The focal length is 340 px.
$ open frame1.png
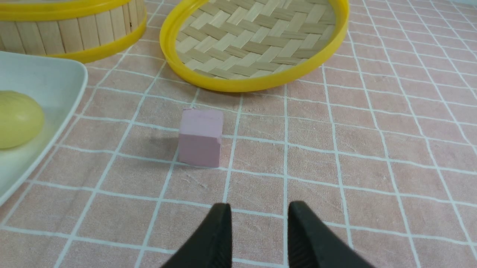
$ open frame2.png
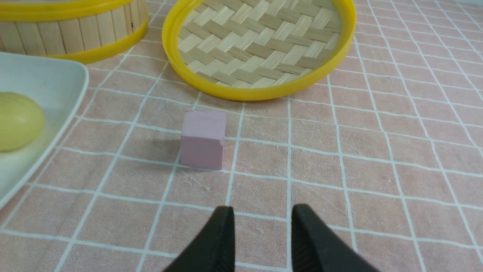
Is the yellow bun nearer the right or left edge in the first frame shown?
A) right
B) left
B
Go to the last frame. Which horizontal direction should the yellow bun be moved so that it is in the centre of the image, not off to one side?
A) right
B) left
A
